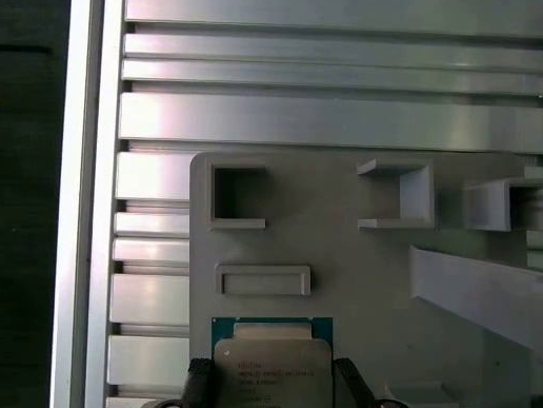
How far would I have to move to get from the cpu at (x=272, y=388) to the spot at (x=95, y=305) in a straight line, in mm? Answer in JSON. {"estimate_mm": 169}
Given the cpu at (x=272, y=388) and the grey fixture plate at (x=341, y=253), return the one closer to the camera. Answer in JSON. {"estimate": "cpu"}
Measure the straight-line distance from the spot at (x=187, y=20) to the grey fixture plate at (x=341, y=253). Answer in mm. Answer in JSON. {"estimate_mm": 184}
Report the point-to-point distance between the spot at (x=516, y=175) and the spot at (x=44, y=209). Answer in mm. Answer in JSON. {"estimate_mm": 1114}
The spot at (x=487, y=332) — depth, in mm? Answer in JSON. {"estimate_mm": 271}
